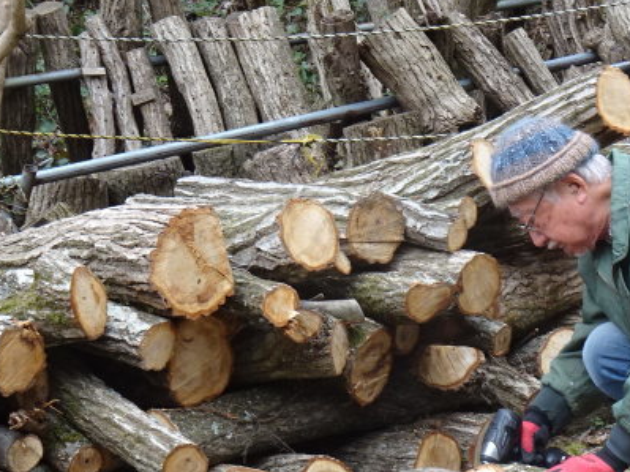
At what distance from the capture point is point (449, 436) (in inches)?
205

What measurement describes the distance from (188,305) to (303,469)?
0.78 metres

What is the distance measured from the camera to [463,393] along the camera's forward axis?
550 cm

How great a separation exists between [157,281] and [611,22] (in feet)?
15.3

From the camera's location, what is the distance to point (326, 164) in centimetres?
750

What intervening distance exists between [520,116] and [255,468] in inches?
78.0

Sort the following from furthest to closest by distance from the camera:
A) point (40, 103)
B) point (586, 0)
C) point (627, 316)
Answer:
point (40, 103) > point (586, 0) > point (627, 316)

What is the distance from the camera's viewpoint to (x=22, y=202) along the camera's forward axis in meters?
8.01

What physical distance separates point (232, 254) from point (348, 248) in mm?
446

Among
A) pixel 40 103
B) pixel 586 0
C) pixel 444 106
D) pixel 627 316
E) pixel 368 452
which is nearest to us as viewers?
pixel 627 316

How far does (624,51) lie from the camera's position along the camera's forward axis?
7.74m

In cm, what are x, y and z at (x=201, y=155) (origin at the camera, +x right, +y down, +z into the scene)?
(-66, -46, 752)

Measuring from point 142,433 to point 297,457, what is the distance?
0.67 metres

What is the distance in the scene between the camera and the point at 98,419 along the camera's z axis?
14.9 feet

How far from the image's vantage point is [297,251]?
15.8 ft

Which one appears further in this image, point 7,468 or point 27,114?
point 27,114

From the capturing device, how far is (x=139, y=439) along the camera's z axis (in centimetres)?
447

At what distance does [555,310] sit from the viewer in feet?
19.2

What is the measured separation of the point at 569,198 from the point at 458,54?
12.0ft

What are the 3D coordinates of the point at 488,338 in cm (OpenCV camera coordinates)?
(74, 44, 545)

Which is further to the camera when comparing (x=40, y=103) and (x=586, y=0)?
(x=40, y=103)

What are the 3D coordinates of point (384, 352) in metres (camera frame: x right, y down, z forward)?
(0.27, 0.46, 5.08)

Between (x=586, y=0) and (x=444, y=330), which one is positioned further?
(x=586, y=0)
